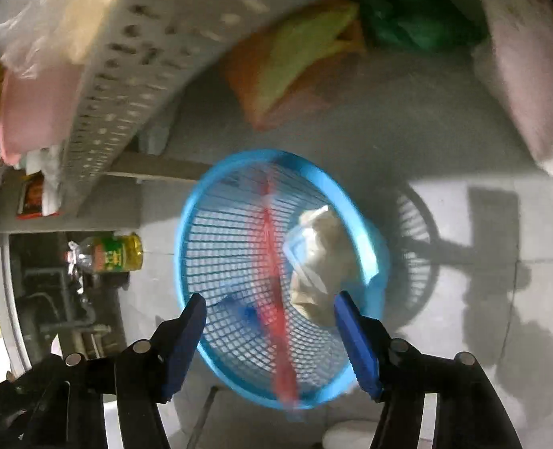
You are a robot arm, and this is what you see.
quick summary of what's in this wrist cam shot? A black two-fingered gripper is over a blue-rimmed mesh basket on a tiled floor, with a crumpled pale item inside and a perforated metal shelf and bags nearby.
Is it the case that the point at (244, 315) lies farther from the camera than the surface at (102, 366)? yes
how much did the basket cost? Can't tell the basket's price from a photo.
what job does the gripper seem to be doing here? Likely putting items in or taking them out of a basket
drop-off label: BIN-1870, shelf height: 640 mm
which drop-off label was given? BIN-1870
